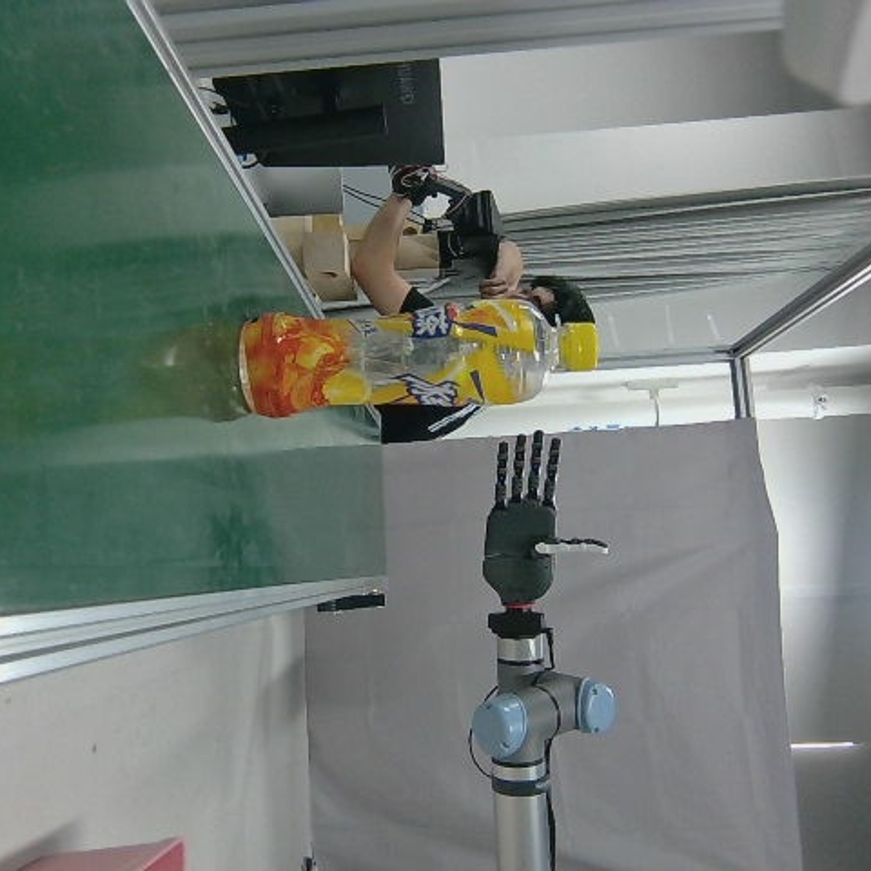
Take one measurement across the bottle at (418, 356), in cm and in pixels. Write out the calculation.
Physical size ≈ 6.3 cm
Edge pixels: (416, 311), (421, 403)
Size in pixels = √((421 − 416)² + (403 − 311)²) = 92 px
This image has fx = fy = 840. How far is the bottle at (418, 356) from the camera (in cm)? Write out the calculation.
Depth = focal length × physical size / size in pixels = 840 × 6.3 / 92 = 57.5 cm
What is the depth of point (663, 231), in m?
2.875
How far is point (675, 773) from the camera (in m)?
1.585
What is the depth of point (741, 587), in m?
1.631
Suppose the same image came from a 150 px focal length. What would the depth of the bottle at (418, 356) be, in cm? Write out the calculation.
Depth = focal length × physical size / size in pixels = 150 × 6.3 / 92 = 10.3 cm
